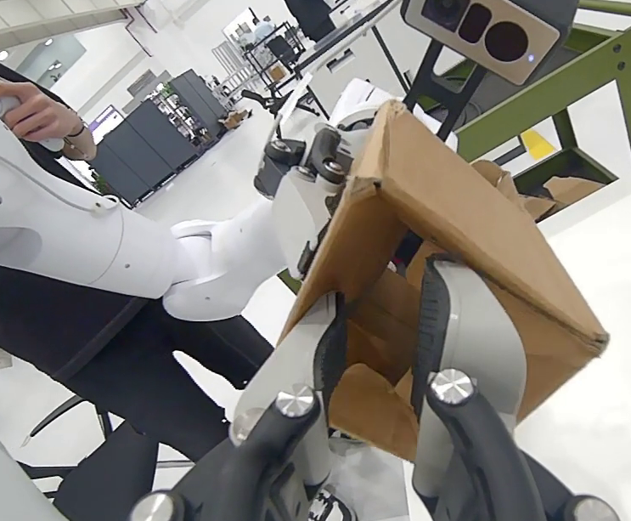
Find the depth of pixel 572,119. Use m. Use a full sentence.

The depth of pixel 572,119 is 1.725 m.

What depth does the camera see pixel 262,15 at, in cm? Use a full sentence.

The camera sees pixel 262,15 at a depth of 602.5 cm.

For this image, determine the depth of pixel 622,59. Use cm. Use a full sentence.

In camera coordinates, pixel 622,59 has a depth of 51.7 cm.

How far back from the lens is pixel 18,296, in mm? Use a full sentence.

Relative to the camera, pixel 18,296 sits at a depth of 706 mm.

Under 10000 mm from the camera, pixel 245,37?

yes

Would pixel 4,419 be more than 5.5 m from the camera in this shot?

no

